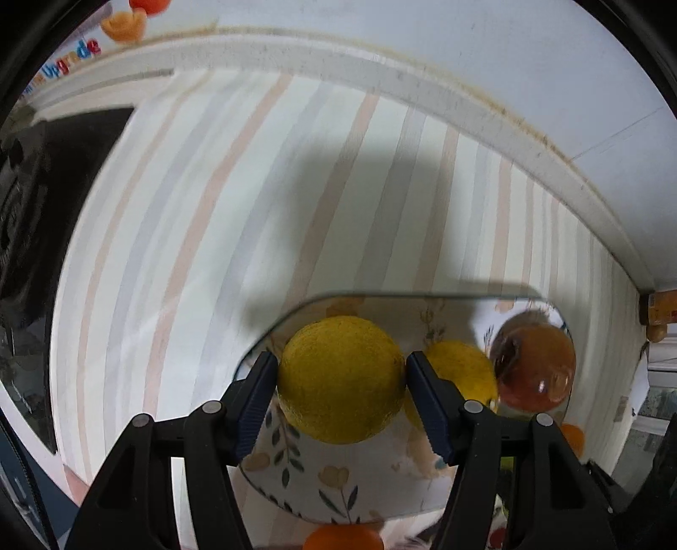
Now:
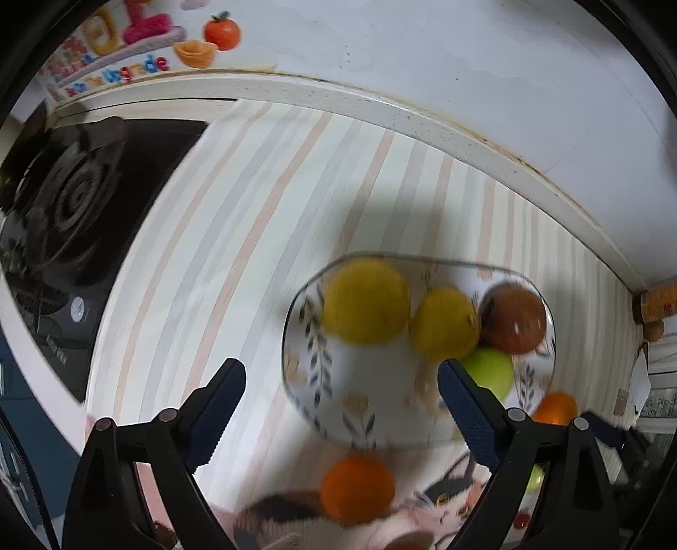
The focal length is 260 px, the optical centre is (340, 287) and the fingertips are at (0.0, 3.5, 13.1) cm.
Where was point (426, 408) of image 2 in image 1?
[419, 470]
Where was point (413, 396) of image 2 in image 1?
[404, 460]
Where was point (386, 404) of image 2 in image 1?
[370, 475]
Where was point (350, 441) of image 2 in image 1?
[329, 518]
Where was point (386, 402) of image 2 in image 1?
[371, 473]
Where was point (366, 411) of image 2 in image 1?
[347, 483]
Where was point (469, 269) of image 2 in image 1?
[485, 301]
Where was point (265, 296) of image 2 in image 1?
[206, 347]
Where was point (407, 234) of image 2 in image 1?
[398, 249]
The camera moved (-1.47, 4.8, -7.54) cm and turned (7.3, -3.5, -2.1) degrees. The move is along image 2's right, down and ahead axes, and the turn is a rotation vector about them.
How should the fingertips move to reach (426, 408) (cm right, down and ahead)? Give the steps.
Match in image 1: (419, 470)
Lens distortion: too large to triangulate
Depth ≈ 20.4 cm
Right of the camera ≈ 7.7 cm
Down from the camera ≈ 10.7 cm
Offset = (right, down, depth) − fingertips = (7.7, 10.7, 20.4) − (0.0, 3.5, 13.1) = (7.7, 7.2, 7.3) cm
Between the fingers? no
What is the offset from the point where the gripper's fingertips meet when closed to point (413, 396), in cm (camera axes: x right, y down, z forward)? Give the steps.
Match in image 1: (404, 460)
Lens distortion: too large to triangulate
Depth ≈ 20.8 cm
Right of the camera ≈ 6.4 cm
Down from the camera ≈ 9.5 cm
Offset = (right, down, depth) − fingertips = (6.4, 9.5, 20.8) − (0.0, 3.5, 13.1) = (6.4, 6.0, 7.7) cm
Between the fingers? no
